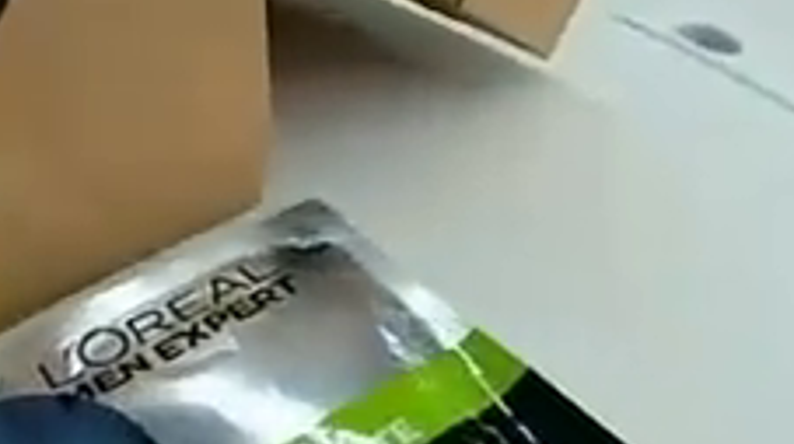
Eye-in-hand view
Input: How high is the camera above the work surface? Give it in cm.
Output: It's 13.0 centimetres up.
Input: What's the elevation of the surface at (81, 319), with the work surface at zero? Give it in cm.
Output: Its height is 0.0 centimetres.
